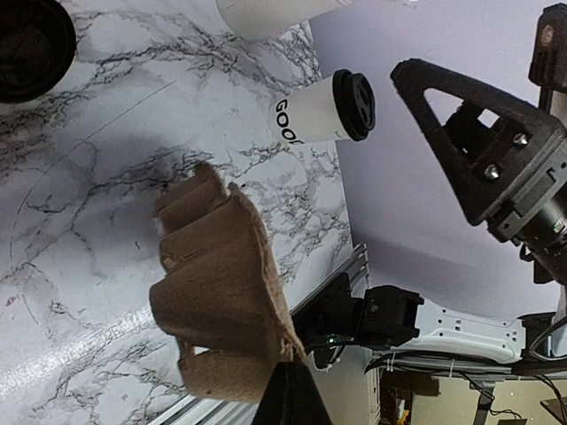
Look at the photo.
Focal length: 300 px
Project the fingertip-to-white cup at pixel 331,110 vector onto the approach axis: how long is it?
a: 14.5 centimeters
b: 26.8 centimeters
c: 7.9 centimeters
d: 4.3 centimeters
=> b
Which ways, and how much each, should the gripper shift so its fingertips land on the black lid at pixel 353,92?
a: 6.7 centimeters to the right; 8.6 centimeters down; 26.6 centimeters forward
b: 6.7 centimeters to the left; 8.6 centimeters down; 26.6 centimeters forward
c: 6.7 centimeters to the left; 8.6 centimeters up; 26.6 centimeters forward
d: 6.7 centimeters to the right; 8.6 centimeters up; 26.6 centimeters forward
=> d
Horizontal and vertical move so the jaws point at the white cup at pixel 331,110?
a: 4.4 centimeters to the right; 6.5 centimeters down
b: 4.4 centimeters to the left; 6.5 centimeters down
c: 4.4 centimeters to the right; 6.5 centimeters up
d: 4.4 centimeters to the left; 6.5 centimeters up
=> c
